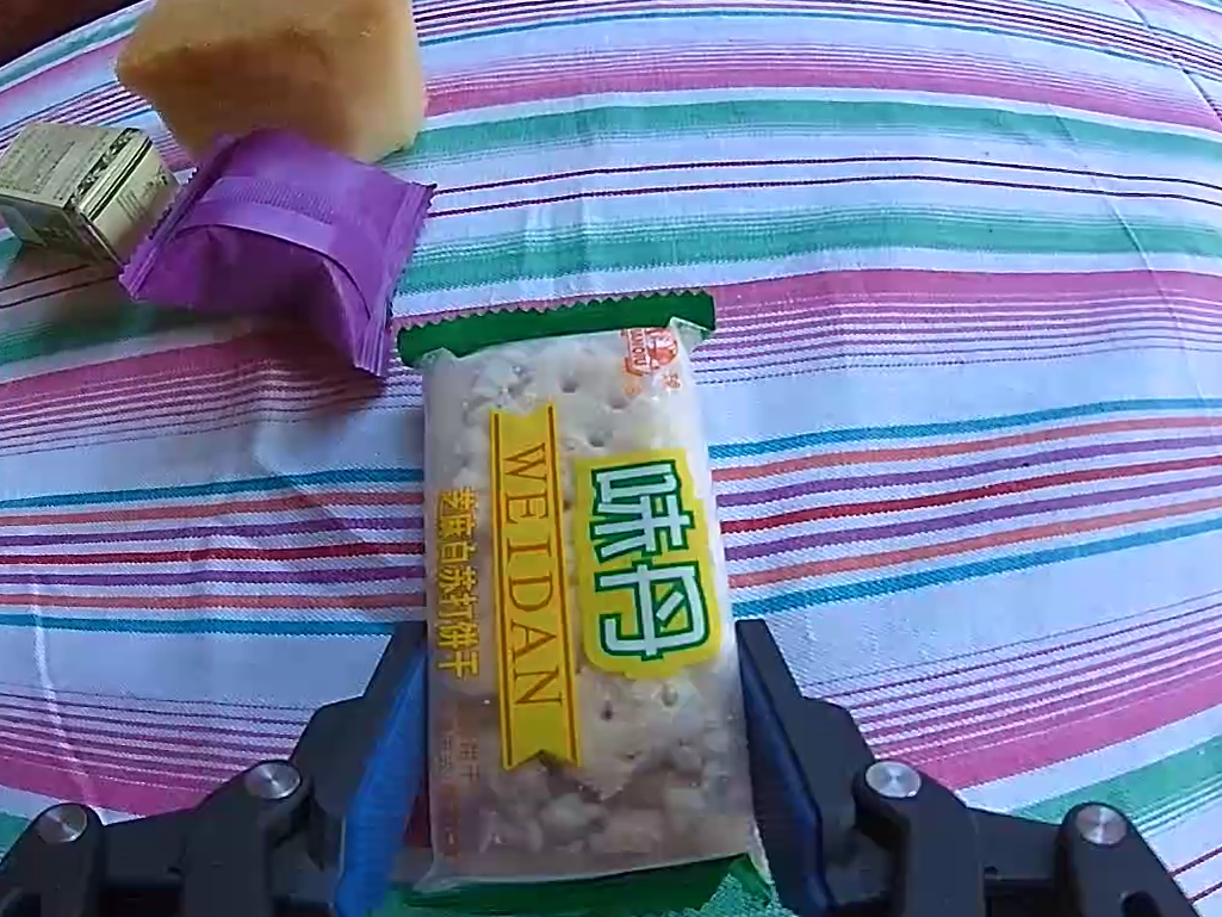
Prompt: If a detector's box slid from the cracker packet at (583,686) onto the purple packet at (279,223) by mistake, did it slide left or right?
Response: left

Prompt: If a tracker's offset is estimated x minus true x (rightward positive), and it put the estimate on the yellow sponge at (305,45) when the truth was the cracker packet at (583,686), is the offset positive or negative?
Response: negative

Prompt: Suppose the picture is shown in a mirror. Does the purple packet at (279,223) then appear on the right?
Response: yes

Prompt: After mirroring the image top-to-bottom, which would appear higher, the purple packet at (279,223) or the yellow sponge at (305,45)?
Response: the purple packet

